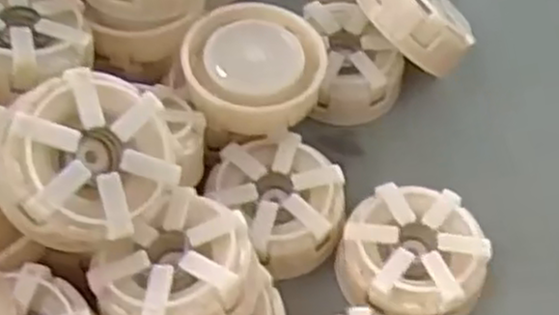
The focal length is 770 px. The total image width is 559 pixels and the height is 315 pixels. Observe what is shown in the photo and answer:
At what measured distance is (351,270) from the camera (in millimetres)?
320

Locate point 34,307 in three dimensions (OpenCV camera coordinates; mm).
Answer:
(-88, 54, 279)

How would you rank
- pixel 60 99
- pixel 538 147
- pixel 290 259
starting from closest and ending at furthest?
pixel 60 99, pixel 290 259, pixel 538 147

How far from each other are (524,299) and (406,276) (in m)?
0.06

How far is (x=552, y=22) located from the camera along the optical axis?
1.412 ft

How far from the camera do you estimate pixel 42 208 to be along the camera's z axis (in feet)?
0.85

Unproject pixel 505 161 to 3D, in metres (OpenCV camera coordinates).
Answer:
(0.114, 0.002, 0.387)

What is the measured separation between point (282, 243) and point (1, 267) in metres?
0.11

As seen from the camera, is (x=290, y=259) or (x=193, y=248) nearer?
(x=193, y=248)

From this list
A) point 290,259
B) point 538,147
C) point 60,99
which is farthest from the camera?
point 538,147

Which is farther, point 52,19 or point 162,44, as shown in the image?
point 162,44

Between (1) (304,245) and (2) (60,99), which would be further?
(1) (304,245)

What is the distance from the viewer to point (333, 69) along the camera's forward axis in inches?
14.69

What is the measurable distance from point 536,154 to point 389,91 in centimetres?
8.4

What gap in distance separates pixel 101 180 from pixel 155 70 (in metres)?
0.11

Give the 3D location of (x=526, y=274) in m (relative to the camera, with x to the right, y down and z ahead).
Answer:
(0.113, 0.053, 0.349)

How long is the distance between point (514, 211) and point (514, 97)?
0.07 m

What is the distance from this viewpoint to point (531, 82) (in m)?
0.41

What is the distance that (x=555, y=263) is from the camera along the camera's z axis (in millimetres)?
356

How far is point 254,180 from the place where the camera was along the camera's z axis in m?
0.34

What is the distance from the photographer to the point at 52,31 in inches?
12.58

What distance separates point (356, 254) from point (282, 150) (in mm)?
59

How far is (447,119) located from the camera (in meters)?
0.40
